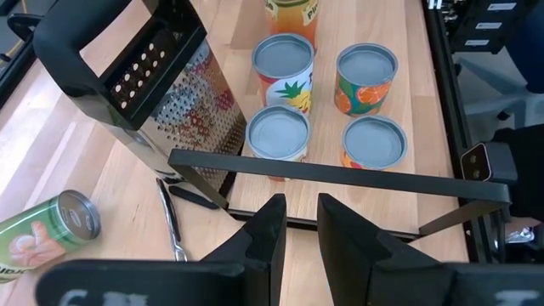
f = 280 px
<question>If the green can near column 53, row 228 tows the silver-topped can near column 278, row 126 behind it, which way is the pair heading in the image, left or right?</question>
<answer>Left.</answer>
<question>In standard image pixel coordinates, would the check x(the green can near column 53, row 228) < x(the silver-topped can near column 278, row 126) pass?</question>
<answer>Yes.</answer>
